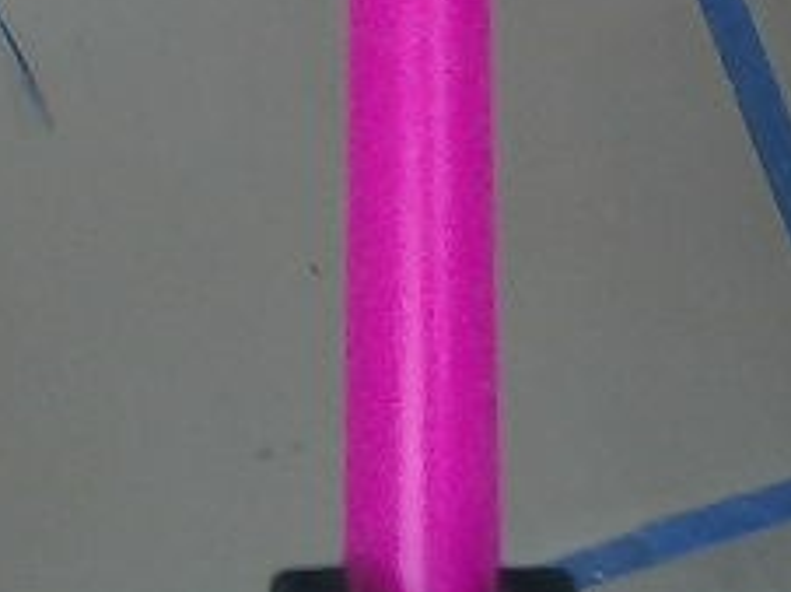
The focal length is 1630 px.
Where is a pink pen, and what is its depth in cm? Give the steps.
Location: (421, 169)
Edges: (349, 257), (493, 254)
Size in the image = √((493 - 349)² + (257 - 254)²) = 144 px
Actual size ≈ 1.4 cm
Distance = focal length · actual size / size in the image = 1630 · 1.4 / 144 = 15.8 cm
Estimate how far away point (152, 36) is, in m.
0.376
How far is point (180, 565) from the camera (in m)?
0.400
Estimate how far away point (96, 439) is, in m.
0.395
